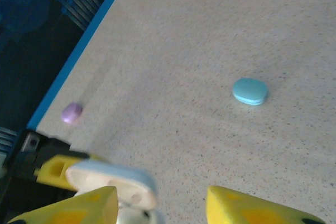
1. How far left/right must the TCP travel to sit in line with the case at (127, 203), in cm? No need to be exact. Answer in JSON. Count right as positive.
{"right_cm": -2}
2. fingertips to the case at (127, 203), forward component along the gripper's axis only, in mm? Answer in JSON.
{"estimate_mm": 18}
